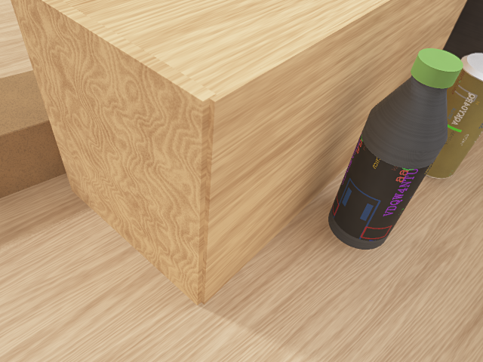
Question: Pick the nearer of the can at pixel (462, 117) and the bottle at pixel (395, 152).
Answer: the bottle

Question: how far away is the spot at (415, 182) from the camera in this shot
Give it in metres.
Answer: 0.323 metres

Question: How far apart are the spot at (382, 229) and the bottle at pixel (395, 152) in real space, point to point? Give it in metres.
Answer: 0.093 metres

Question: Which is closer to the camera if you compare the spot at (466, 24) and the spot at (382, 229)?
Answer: the spot at (382, 229)

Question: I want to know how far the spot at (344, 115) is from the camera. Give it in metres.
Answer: 0.353 metres

